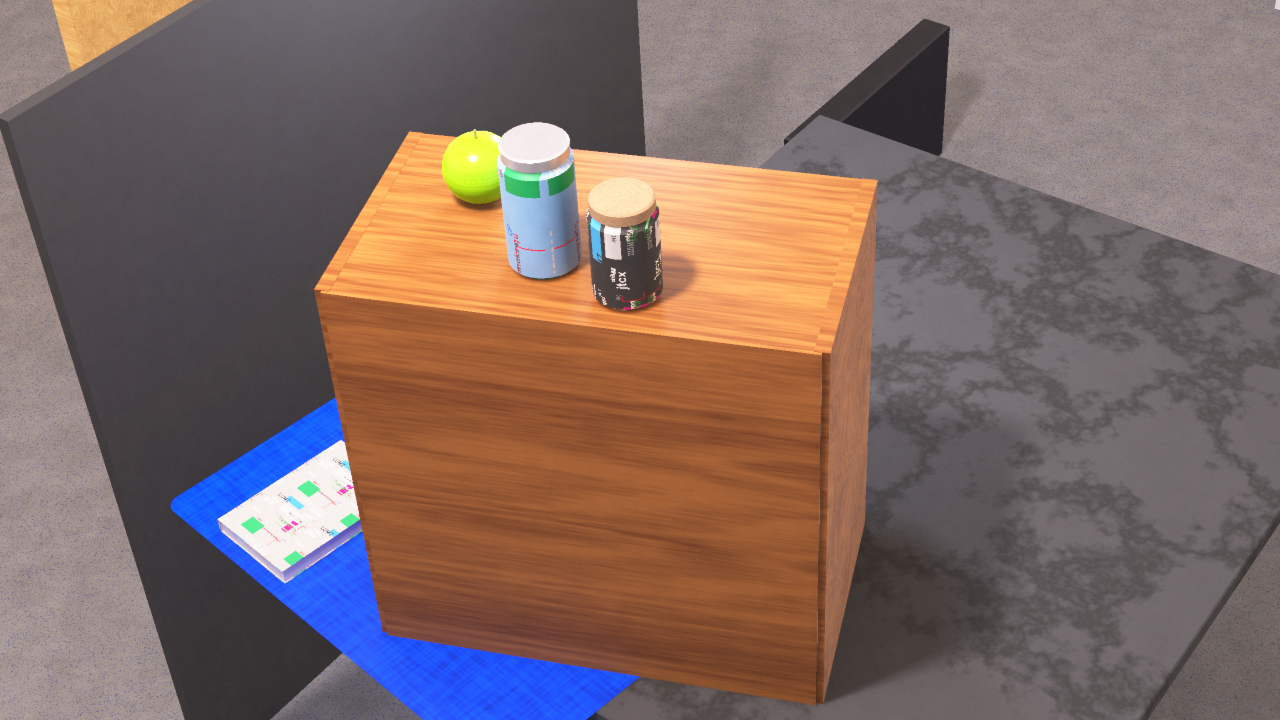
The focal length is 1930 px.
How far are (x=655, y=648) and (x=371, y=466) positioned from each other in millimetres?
369

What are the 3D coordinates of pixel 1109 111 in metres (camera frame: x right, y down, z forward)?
(1.010, -0.535, 4.161)

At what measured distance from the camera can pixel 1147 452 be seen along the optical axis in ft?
7.80

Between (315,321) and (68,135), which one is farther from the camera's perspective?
(315,321)

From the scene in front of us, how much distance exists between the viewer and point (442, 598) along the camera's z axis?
214.1 cm

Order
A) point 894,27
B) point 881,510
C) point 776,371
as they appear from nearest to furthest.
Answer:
point 776,371, point 881,510, point 894,27

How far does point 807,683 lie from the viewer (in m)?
2.08

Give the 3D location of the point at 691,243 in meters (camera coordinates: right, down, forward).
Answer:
(0.051, -0.116, 1.917)

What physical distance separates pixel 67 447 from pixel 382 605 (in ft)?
5.00

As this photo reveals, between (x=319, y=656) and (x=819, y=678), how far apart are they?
119.7cm

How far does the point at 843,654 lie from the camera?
2.15 m

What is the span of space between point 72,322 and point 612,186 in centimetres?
86.9

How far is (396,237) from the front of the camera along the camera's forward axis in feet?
6.39

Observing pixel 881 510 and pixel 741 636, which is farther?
pixel 881 510

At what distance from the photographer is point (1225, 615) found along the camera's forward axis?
3061mm

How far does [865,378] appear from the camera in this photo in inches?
83.00

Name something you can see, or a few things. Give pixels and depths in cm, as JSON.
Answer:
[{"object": "book", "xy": [298, 516], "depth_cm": 233.2}]

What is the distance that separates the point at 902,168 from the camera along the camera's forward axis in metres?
2.86
